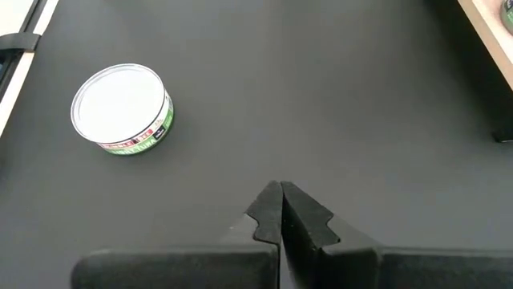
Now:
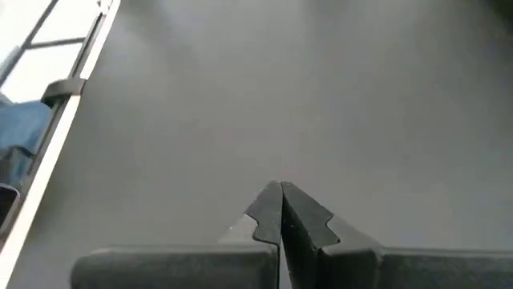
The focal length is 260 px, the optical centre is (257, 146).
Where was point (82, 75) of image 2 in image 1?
[36, 31]
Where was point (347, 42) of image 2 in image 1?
[300, 20]
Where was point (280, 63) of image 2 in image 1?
[238, 35]
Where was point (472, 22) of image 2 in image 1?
[407, 11]
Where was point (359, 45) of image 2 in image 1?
[310, 24]
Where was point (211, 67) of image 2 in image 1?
[171, 34]
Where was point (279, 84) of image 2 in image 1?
[234, 55]
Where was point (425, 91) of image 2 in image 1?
[360, 70]
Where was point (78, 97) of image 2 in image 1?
[31, 55]
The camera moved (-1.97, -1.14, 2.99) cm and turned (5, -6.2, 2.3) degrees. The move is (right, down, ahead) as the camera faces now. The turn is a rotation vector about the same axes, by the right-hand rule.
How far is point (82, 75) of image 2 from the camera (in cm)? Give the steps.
Match in image 1: (36, 31)
Lens distortion: small
Corrected for the turn = (36, 31) rotated by (-5, 6.2, -2.3) degrees = (83, 72)
Shift in y = 72 - 75 = -3 px, too small to triangulate
Depth ≈ 33.4 cm
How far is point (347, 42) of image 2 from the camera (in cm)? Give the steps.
Match in image 1: (300, 20)
Lens distortion: small
Corrected for the turn = (300, 20) rotated by (-5, 6.2, -2.3) degrees = (323, 42)
Shift in x = 323 - 347 = -24 px
Pixels from centre = 323 - 257 = 66 px
Depth = (focal length * move right - pixels from centre * move ahead) / shift = (260 * (-1.97) - 66 * 2.99) / (-24) = (-512.2 - 197.34) / (-24) = -709.54 / (-24) = 29.6 cm
